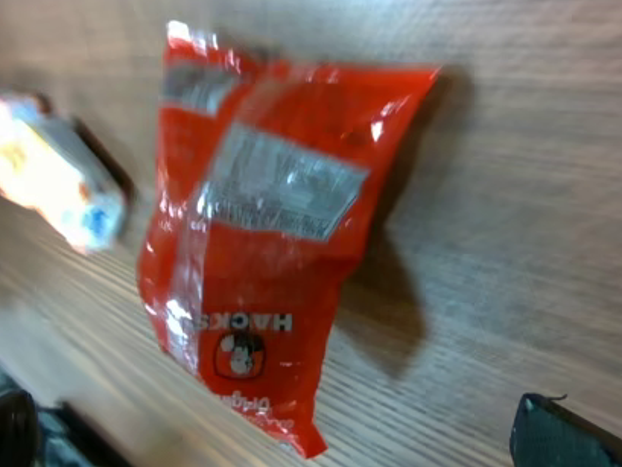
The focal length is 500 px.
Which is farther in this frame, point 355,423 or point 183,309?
point 355,423

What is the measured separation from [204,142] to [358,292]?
85 mm

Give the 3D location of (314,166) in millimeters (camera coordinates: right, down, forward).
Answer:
(1, -19, 142)

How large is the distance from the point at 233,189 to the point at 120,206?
16.4cm

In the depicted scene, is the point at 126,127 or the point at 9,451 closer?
the point at 9,451

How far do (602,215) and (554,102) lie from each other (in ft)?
0.104

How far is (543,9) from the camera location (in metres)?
0.126

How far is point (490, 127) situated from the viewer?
143mm

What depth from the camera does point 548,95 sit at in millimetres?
131

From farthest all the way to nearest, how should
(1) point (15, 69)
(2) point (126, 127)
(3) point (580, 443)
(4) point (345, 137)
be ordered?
(1) point (15, 69) > (2) point (126, 127) > (4) point (345, 137) > (3) point (580, 443)

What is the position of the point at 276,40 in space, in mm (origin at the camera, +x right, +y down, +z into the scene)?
(-13, -71, 180)

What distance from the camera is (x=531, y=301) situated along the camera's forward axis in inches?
6.02

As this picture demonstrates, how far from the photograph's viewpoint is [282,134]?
0.140 meters

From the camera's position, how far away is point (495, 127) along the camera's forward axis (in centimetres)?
14.2

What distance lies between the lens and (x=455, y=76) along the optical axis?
0.474 feet

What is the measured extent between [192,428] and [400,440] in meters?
0.181

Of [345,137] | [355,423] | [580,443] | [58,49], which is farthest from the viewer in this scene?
[58,49]

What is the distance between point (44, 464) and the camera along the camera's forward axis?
0.492 meters

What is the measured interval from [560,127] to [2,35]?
0.353 meters

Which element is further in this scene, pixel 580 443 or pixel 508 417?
pixel 508 417

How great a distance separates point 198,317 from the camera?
0.154 m

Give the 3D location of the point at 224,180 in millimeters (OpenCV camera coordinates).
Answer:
(-26, -16, 144)

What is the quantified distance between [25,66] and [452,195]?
0.985 feet
